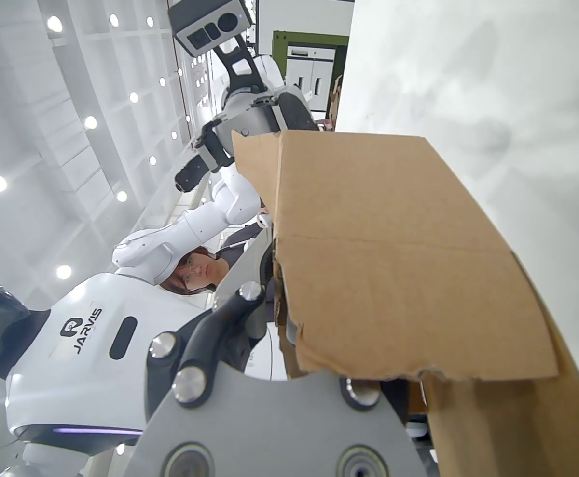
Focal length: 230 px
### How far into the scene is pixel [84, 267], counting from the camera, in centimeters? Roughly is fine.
Maybe 391 centimeters.

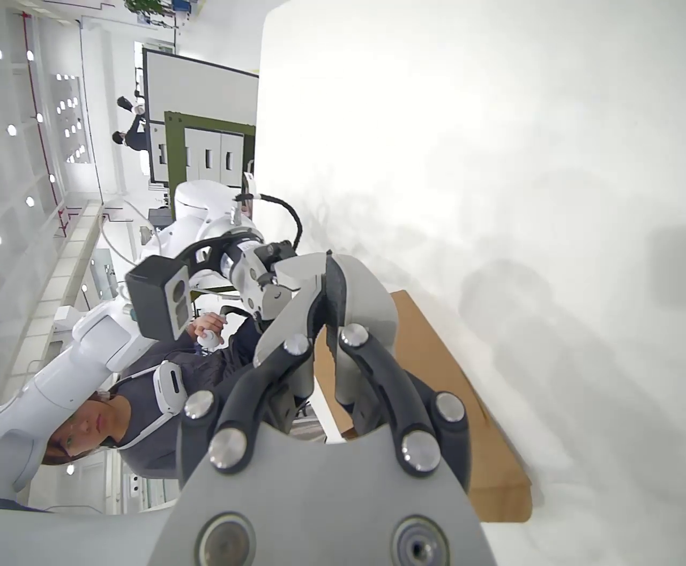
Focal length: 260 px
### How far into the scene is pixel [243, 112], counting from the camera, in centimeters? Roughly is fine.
Maybe 141 centimeters.

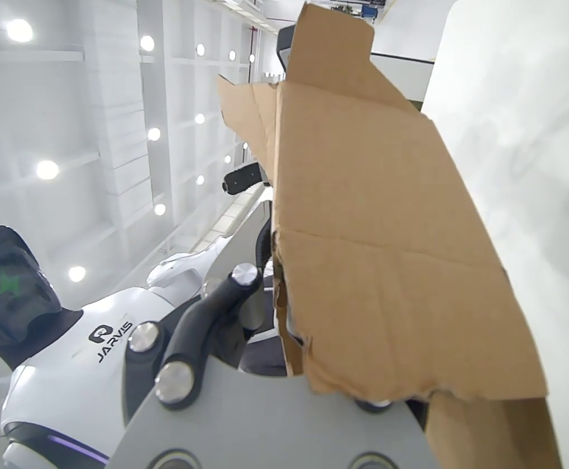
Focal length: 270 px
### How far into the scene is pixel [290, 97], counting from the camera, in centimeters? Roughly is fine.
Maybe 10 centimeters.

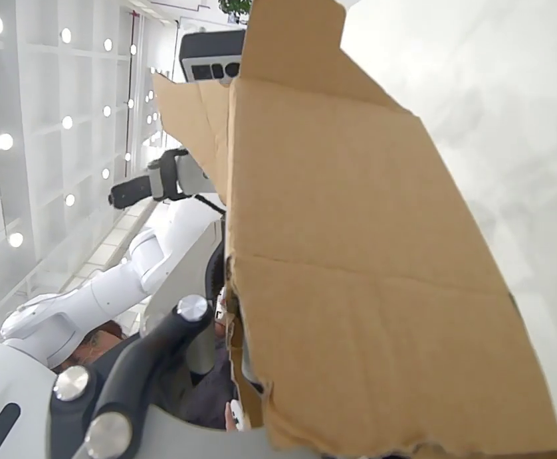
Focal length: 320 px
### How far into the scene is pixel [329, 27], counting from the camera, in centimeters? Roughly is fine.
Maybe 11 centimeters.

